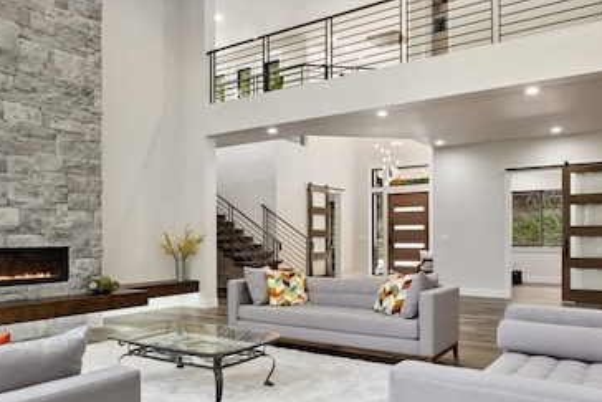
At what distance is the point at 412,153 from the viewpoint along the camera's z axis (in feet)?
42.5

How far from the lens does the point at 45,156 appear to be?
5.85 metres

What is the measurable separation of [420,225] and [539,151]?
437cm

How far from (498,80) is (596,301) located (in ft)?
14.5

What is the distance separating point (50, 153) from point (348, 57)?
7850 millimetres

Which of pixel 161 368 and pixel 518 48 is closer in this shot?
pixel 161 368

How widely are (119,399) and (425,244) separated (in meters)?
11.4

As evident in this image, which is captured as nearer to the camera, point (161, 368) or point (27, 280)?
point (161, 368)

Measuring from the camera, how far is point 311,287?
546cm

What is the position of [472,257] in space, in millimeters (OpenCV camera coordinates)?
(3011, 1015, 9065)

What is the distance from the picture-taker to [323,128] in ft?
25.1

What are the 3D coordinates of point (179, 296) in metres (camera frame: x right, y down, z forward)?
(-1.94, 1.53, 7.88)

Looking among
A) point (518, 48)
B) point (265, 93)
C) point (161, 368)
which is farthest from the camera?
point (265, 93)

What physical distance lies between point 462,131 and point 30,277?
6.42 meters

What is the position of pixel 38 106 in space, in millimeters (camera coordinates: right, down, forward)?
(-3050, -1084, 5831)

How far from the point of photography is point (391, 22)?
10.4m

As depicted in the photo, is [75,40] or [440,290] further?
[75,40]

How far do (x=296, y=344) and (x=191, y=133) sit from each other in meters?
4.48

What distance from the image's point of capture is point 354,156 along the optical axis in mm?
13544

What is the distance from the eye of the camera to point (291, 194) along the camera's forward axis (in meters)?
11.3

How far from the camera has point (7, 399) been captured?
4.47ft

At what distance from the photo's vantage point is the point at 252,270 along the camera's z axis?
17.8 feet

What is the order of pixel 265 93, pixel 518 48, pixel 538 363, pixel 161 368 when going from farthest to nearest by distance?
pixel 265 93 → pixel 518 48 → pixel 161 368 → pixel 538 363
